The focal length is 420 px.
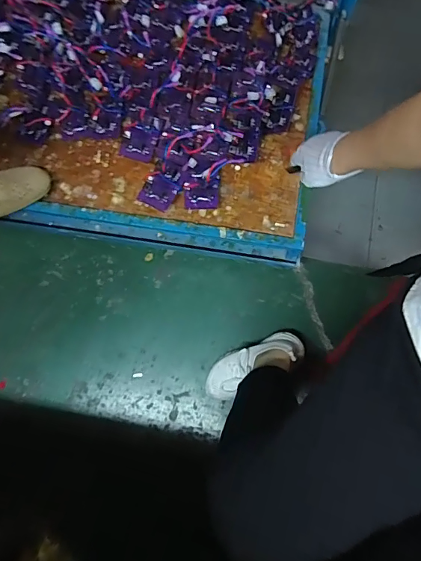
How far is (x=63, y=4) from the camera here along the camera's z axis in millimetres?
881

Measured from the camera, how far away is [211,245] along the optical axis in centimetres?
90.1

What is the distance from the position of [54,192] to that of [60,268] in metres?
0.242

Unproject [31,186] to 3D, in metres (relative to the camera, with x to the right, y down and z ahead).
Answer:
(-0.335, -0.182, 0.788)

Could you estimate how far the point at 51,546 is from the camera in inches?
36.80

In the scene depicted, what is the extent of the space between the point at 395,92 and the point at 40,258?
1.330 metres

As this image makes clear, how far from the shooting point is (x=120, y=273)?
40.49 inches

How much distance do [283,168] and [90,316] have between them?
22.33 inches

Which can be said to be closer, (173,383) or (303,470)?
(303,470)

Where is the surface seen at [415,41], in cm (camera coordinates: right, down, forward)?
(66.2, -77.8, 124.7)

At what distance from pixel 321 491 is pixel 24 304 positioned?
0.807 m

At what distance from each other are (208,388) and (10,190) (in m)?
0.568

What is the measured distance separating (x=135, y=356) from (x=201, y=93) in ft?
1.980

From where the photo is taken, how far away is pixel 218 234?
2.624 ft

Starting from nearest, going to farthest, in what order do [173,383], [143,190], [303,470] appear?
[303,470], [143,190], [173,383]

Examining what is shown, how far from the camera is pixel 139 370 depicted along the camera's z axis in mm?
991

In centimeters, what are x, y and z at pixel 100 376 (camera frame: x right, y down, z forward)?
(-24.9, 21.3, 99.2)

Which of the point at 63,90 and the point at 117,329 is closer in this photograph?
the point at 63,90

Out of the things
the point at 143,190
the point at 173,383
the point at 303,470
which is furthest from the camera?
the point at 173,383

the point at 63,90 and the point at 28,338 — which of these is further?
the point at 28,338

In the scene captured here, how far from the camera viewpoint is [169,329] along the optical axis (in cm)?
101.1

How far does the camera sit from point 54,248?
1.033 metres

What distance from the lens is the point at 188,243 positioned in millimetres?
913
